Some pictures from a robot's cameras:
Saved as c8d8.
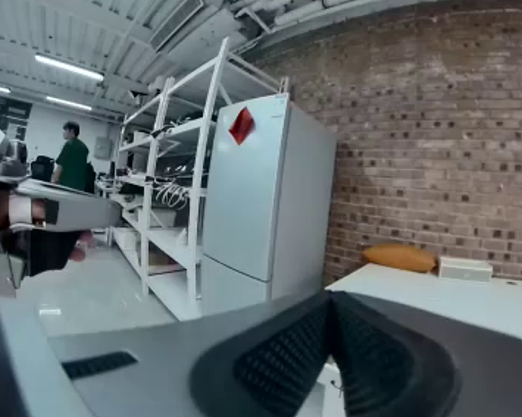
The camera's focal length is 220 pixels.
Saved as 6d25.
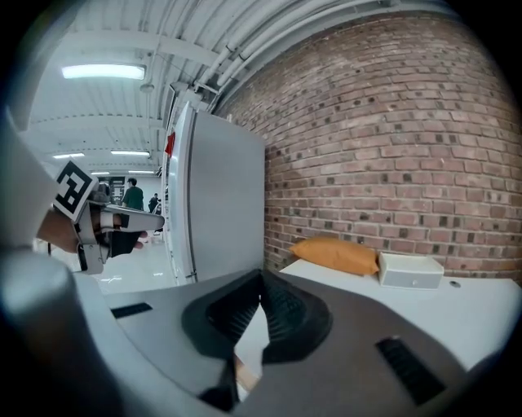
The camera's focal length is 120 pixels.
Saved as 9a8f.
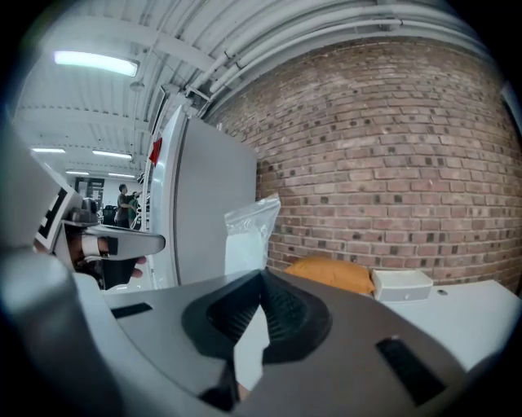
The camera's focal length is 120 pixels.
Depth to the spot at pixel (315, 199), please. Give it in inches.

About 25.6 inches

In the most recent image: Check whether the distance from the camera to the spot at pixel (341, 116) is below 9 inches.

No

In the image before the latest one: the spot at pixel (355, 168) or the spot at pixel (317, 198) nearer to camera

The spot at pixel (355, 168)

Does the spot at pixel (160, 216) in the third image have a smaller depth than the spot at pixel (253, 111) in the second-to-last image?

Yes

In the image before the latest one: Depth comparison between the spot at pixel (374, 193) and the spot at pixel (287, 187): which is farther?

The spot at pixel (287, 187)

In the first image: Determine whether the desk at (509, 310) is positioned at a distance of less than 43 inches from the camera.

Yes

